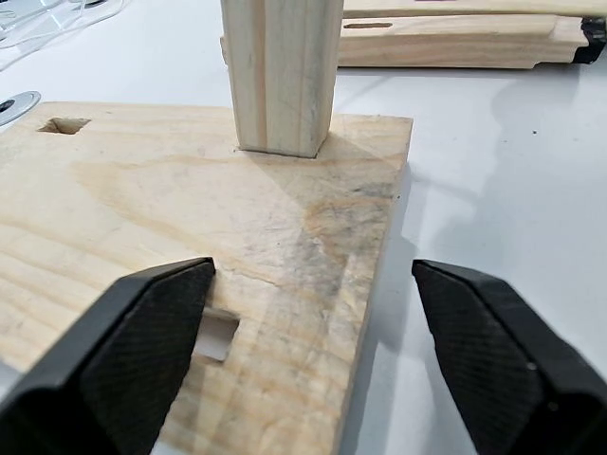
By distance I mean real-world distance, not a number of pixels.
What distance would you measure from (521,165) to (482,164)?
0.018 metres

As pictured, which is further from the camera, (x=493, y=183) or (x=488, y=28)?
(x=488, y=28)

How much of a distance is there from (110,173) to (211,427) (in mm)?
131

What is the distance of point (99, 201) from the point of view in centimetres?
13.0

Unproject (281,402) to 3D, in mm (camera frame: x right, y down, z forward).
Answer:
(-7, 41, 76)

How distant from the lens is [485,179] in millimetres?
144

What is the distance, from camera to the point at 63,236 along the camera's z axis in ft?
0.379

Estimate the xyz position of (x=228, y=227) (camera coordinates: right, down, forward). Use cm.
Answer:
(-3.1, -0.7, 10.9)

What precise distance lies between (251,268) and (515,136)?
6.45 inches

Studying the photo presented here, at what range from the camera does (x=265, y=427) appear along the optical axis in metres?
0.074

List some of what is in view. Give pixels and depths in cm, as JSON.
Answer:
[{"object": "leg", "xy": [282, 75], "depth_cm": 11.7}]

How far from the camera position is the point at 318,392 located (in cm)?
7.6

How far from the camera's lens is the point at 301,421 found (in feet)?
0.240

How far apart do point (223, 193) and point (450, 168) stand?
0.116m

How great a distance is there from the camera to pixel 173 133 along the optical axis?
0.500 ft

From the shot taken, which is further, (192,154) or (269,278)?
(192,154)

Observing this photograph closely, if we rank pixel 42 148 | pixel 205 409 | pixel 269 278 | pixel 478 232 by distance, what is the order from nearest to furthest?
pixel 205 409 < pixel 269 278 < pixel 478 232 < pixel 42 148

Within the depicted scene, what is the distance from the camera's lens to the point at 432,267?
81 millimetres
